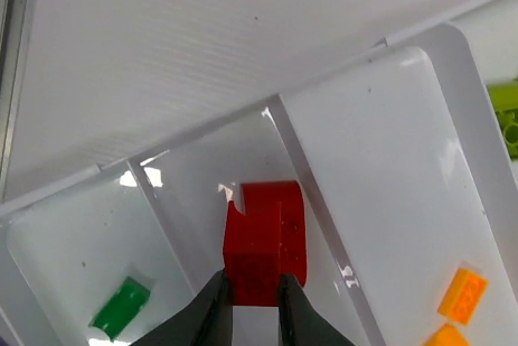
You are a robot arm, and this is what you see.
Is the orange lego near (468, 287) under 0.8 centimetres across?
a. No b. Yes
a
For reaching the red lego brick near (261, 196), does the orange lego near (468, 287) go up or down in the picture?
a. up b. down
a
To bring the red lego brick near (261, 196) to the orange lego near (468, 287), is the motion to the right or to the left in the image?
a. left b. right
b
